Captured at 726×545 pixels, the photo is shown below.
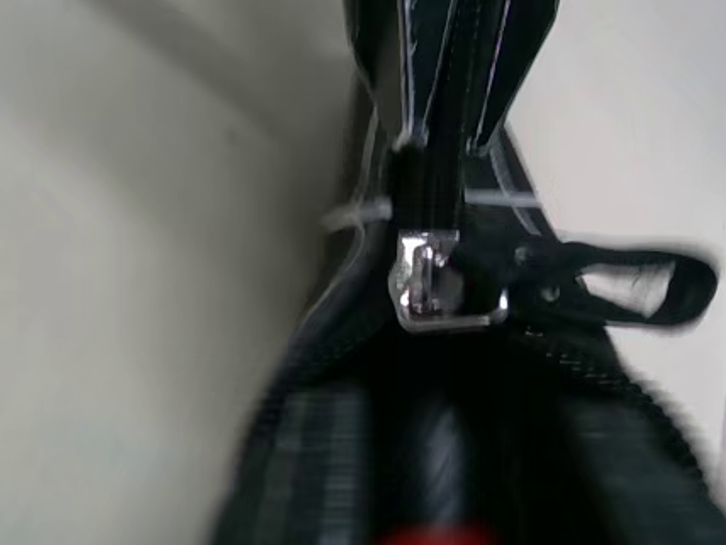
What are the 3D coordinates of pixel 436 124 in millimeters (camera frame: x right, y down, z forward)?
(9, -17, 79)

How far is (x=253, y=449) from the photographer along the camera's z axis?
0.213 ft

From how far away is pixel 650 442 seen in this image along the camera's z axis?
0.060 metres

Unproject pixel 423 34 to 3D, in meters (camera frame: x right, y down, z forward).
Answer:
(0.007, -0.027, 0.078)

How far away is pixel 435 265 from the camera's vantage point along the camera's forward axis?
0.245ft

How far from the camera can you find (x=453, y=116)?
0.080 meters

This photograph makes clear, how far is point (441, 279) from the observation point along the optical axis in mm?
74

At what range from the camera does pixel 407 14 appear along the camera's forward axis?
0.078m

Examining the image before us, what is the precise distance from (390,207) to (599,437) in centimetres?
3.5

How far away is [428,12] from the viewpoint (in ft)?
0.257

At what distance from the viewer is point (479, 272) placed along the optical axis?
74 mm

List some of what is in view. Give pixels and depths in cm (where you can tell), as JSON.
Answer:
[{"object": "black pull cord", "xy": [628, 286]}, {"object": "zipper slider", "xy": [426, 282], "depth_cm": 7.4}]

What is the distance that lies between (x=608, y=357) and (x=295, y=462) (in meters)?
0.034
